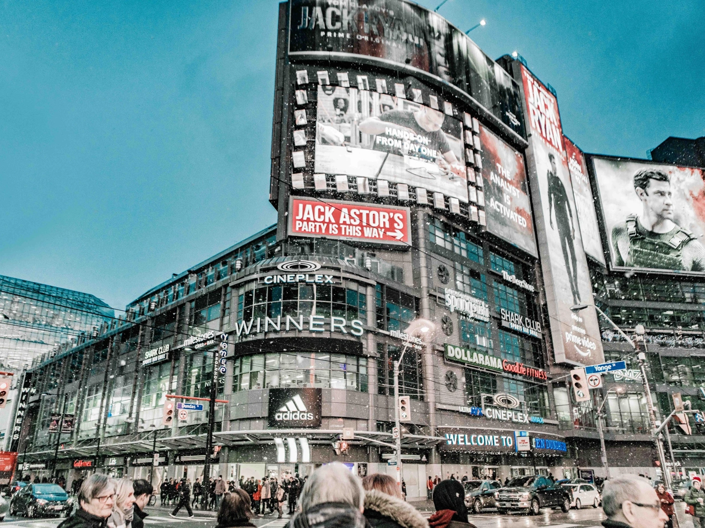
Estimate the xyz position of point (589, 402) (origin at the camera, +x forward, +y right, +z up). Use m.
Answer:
(57.29, 25.76, -15.14)

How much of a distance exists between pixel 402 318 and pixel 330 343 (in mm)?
8322

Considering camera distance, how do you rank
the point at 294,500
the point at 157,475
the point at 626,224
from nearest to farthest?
1. the point at 294,500
2. the point at 157,475
3. the point at 626,224

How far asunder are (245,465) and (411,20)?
47698 millimetres

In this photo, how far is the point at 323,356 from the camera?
121 ft

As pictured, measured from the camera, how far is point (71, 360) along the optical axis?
220ft

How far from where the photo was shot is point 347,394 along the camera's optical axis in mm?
36280

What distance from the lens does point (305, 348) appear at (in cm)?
3645

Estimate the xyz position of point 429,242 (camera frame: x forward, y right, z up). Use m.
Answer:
(47.13, 6.94, 1.90)

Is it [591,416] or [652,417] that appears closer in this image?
[652,417]

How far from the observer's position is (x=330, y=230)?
144ft

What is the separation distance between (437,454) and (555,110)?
54699 mm

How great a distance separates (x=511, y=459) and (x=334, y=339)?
23.9 m

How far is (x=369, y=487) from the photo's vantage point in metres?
4.57

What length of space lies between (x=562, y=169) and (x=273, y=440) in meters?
52.7

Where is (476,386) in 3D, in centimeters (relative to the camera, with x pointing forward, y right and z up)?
(4590, 1085, -1075)

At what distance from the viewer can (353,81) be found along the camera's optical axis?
51.6 m

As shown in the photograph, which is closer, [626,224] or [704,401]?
[704,401]

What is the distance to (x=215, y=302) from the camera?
4344cm

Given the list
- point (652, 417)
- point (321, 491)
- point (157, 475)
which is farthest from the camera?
point (157, 475)

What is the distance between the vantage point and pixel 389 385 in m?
39.1

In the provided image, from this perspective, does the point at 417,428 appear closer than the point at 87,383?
Yes

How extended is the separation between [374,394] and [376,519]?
115ft
